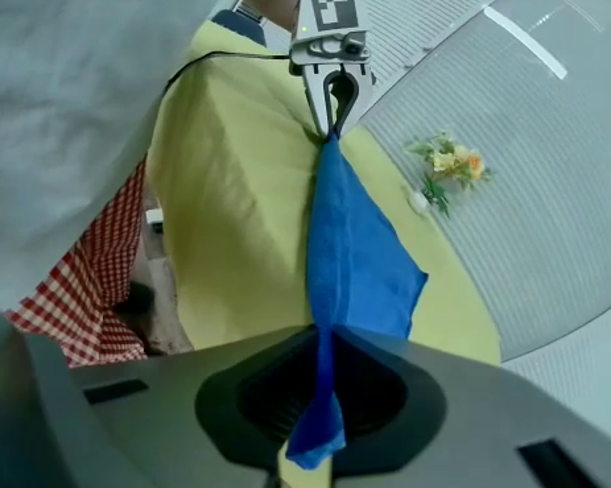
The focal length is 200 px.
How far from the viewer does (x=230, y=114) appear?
0.599ft

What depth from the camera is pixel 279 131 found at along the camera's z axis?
224 millimetres

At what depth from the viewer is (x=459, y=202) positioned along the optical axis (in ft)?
1.676

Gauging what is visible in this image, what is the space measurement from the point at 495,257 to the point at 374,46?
2.926 feet

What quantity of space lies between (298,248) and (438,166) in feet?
1.748

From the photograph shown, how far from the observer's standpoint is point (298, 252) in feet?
0.494

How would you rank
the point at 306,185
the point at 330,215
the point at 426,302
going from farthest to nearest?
1. the point at 426,302
2. the point at 306,185
3. the point at 330,215

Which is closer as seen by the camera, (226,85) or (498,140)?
(226,85)

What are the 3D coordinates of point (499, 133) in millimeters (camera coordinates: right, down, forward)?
(572, -320, 381)

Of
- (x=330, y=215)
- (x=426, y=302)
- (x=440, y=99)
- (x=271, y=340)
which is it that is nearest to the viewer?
(x=271, y=340)

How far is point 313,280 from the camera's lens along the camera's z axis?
0.465 feet

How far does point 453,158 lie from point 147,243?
1.201 meters

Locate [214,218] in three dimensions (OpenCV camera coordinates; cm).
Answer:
(-8.6, -2.3, 18.1)

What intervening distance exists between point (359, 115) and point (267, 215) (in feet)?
0.645

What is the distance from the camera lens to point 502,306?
18.31 inches

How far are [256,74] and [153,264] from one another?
84.2 cm

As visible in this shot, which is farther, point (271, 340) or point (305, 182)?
point (305, 182)

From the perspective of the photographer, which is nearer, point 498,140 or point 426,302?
point 426,302

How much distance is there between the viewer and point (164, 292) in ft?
2.439

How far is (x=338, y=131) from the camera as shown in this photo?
0.234 m

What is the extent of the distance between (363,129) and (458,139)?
317 mm

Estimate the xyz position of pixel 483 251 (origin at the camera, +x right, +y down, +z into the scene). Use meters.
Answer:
(0.553, 0.033, 0.487)

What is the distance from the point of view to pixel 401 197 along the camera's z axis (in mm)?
428
